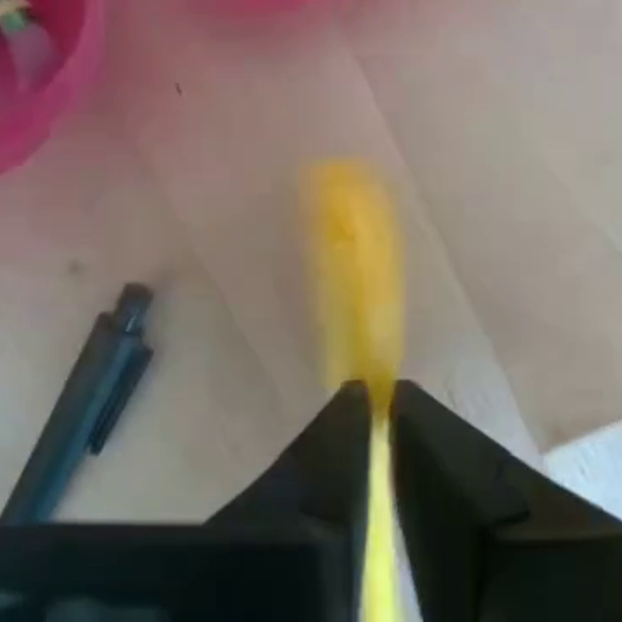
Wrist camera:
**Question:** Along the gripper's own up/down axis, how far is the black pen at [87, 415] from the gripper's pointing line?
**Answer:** down by 9 millimetres

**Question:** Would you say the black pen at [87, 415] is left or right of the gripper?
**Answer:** left

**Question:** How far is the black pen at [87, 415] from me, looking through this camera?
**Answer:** 123 millimetres

